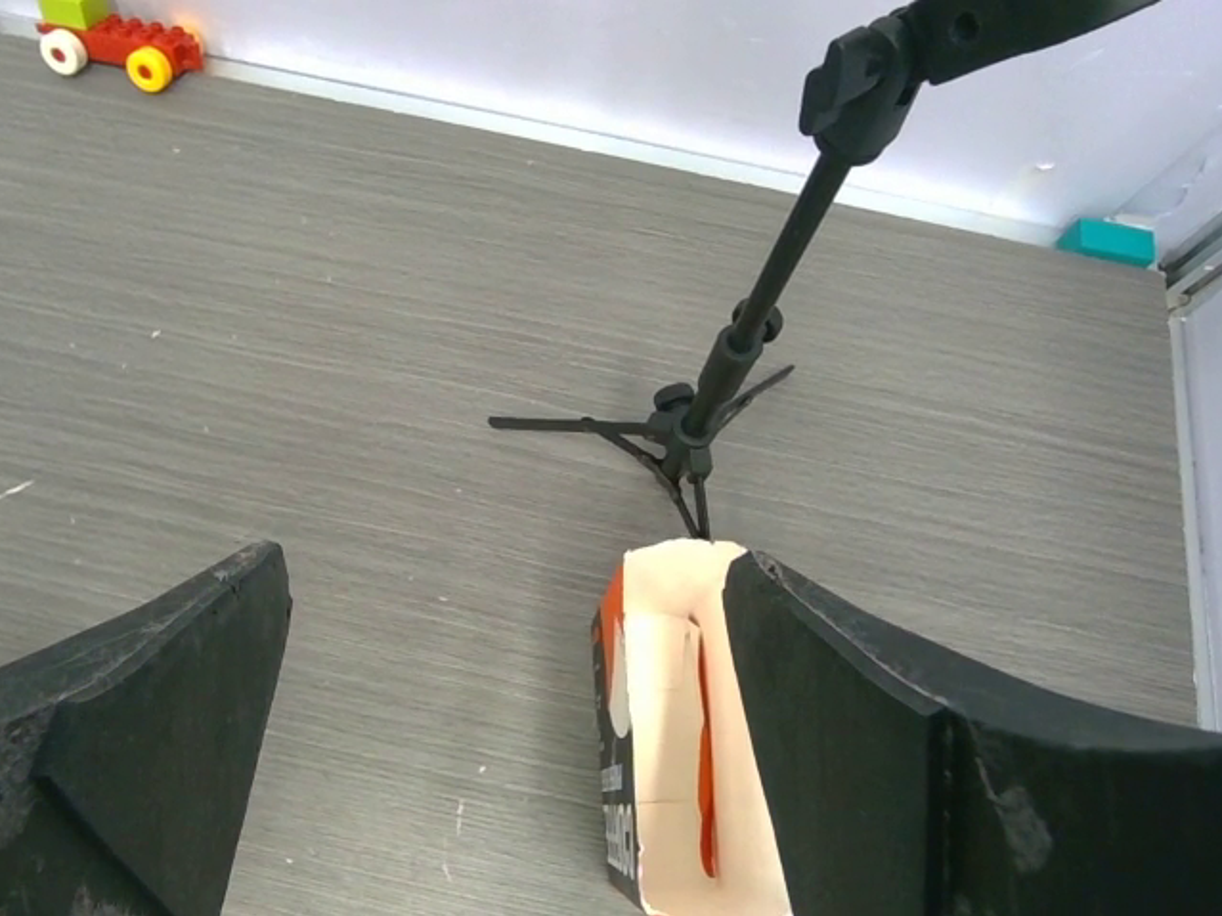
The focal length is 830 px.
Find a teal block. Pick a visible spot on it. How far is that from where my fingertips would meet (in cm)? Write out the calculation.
Where the fingertips would meet: at (504, 569), depth ≈ 14.9 cm
Teal block: at (1119, 243), depth ≈ 55.6 cm
Ahead = object depth − fingertip depth = 55.6 − 14.9 = 40.7 cm
Right of the fingertips ≈ 41.0 cm
Down from the fingertips ≈ -17.1 cm
Total distance = √(ahead² + right² + down²) = √(40.7² + 41.0² + (-17.1)²) = 60.2 cm
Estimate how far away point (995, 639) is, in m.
0.459
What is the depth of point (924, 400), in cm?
51.5
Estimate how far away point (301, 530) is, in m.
0.468
